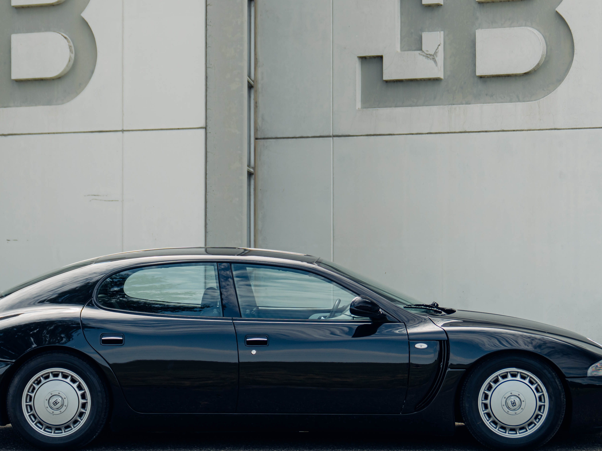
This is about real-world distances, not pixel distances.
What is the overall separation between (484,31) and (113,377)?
7506 millimetres

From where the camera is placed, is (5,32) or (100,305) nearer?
(100,305)

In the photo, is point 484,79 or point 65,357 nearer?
point 65,357

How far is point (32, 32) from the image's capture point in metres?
11.7

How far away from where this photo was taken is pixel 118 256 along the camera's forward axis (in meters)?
6.38

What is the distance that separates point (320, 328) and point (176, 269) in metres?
1.12

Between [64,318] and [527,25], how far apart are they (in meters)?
7.81

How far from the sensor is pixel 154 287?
19.9ft

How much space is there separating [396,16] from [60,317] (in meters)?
7.26

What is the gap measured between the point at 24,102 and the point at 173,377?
7045 mm

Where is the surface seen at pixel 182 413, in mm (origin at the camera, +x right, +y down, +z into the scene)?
(-795, 1266, 5796)

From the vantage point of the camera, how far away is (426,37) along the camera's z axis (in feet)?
37.9

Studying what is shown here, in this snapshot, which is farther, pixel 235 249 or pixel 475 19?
pixel 475 19

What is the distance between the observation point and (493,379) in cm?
580

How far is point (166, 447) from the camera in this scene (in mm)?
6023

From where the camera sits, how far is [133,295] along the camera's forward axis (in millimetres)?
6034

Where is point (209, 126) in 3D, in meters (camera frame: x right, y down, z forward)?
(-1.14, -1.23, 10.93)

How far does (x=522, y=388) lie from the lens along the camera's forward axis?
5.79 meters

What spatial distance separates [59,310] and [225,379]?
1.25 m

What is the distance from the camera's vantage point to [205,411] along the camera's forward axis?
228 inches

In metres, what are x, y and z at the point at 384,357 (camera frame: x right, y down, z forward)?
(0.55, 0.87, 5.74)
